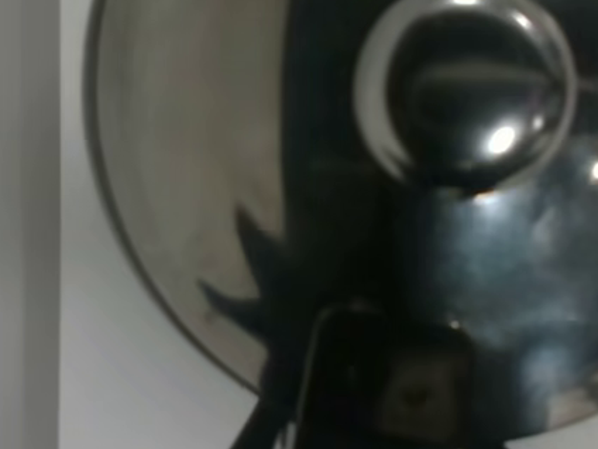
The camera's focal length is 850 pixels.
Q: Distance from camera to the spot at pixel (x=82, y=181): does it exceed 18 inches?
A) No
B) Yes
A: A
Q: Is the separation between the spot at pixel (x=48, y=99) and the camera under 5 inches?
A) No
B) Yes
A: A
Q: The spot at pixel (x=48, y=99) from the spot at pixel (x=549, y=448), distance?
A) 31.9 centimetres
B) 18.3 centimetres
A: B
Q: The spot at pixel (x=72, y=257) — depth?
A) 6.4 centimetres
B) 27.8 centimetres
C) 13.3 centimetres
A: B
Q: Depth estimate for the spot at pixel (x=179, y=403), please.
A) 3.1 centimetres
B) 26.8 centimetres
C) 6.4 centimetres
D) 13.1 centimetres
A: B
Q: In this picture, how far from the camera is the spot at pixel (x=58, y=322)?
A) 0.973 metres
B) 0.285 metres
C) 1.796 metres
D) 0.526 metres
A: B
